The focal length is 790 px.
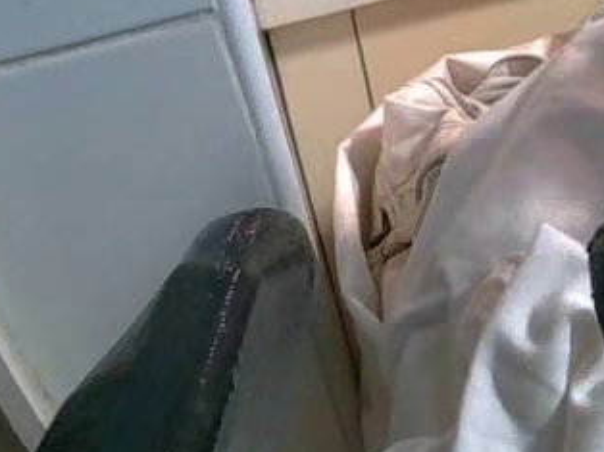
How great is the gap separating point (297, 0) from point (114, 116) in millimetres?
269

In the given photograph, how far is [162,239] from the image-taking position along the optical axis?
1.089 ft

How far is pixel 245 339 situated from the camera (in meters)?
0.072

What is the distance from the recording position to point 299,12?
53.8 centimetres

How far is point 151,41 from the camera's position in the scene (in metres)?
0.285

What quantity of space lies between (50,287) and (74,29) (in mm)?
111

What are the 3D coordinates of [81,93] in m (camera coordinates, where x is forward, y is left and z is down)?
(0.292, 0.079, -0.048)

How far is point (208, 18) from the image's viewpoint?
284mm

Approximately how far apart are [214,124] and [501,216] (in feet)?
0.384

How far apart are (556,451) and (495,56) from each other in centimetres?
30.8

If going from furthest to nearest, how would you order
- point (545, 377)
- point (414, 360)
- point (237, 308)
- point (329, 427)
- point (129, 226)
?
1. point (329, 427)
2. point (129, 226)
3. point (414, 360)
4. point (545, 377)
5. point (237, 308)

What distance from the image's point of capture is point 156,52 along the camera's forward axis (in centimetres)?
28.7

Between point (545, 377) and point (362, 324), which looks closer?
point (545, 377)

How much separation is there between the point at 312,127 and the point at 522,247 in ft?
1.172

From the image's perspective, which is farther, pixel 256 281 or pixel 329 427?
pixel 329 427

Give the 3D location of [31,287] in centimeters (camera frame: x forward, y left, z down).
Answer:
(33.4, 10.8, 2.4)

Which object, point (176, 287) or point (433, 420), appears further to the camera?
point (433, 420)

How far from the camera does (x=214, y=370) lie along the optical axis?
0.068m

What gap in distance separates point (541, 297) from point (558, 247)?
1.7 cm

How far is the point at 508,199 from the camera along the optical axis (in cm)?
26.0

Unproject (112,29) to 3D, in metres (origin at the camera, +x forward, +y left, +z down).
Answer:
(0.281, 0.066, -0.069)

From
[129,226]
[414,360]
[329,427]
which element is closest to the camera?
[414,360]

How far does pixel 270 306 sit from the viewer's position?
0.083 m
